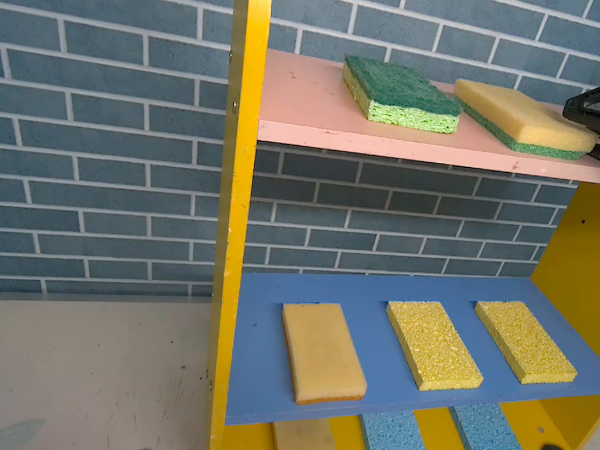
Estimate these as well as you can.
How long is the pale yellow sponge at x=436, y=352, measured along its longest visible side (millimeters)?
Probably 112mm.
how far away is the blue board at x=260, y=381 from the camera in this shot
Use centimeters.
About 42.9cm from the camera.
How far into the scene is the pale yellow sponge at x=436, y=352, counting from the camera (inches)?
Looks like 19.3in.
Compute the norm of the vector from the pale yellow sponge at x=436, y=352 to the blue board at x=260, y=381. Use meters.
My estimate is 0.201m.
